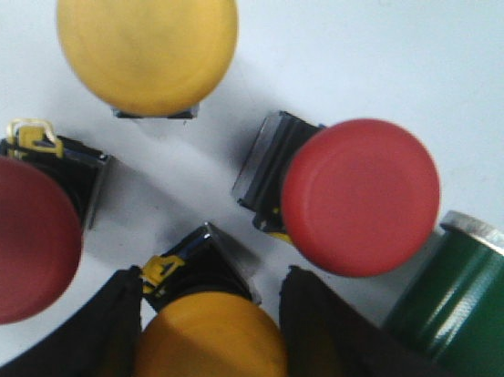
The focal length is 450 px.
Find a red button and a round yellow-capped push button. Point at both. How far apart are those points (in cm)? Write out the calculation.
Red button: at (361, 191), depth ≈ 10.5 cm
Round yellow-capped push button: at (152, 56), depth ≈ 9.5 cm
Difference across the image ≈ 5.5 cm
Depth difference = 10.5 − 9.5 = 1.0 cm
Distance = √(difference across the image² + depth difference²) = √(5.5² + 1.0²) = 5.6 cm
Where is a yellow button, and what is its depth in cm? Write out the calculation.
Pixel: (210, 363)
Opposite edges: (136, 364), (285, 364)
Apparent size = 285 − 136 = 149 px
Real size ≈ 3.6 cm
Distance = focal length × real size ÷ apparent size = 450 × 3.6 ÷ 149 = 10.9 cm
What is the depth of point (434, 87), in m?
0.18
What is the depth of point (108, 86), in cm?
9.5
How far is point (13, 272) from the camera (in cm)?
9.7
